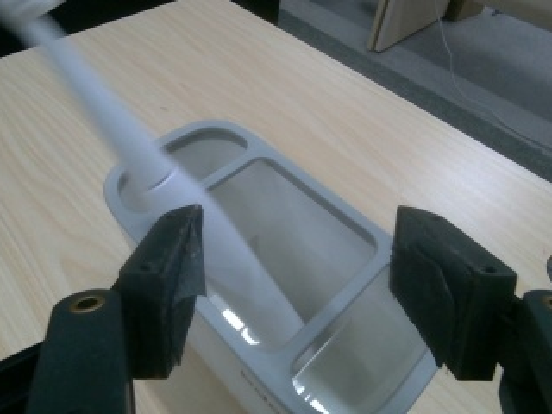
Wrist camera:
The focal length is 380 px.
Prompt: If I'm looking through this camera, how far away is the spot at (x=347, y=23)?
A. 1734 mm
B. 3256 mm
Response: A. 1734 mm

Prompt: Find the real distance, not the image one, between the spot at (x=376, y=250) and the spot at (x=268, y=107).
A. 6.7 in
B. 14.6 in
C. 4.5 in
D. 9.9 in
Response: D. 9.9 in

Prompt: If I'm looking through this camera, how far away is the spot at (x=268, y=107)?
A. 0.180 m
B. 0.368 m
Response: B. 0.368 m

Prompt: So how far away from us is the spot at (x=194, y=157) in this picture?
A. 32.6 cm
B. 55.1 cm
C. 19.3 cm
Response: C. 19.3 cm

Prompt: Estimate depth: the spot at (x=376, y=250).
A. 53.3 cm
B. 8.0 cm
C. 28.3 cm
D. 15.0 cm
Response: D. 15.0 cm

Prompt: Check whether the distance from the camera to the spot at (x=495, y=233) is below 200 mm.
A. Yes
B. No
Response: B. No

